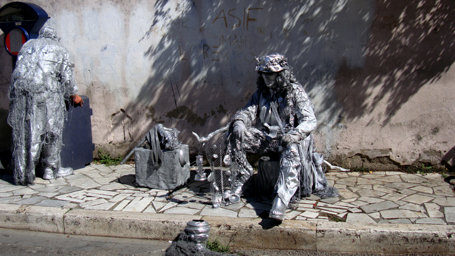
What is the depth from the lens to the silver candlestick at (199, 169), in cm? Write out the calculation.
Opposite edges: (200, 155), (200, 180)
True size parallel to the image plane ≈ 27.6 cm
Size in pixels = 180 - 155 = 25 px
Focal length ≈ 390 px
Distance = focal length · true size / size in pixels = 390 · 27.6 / 25 = 430.6 cm
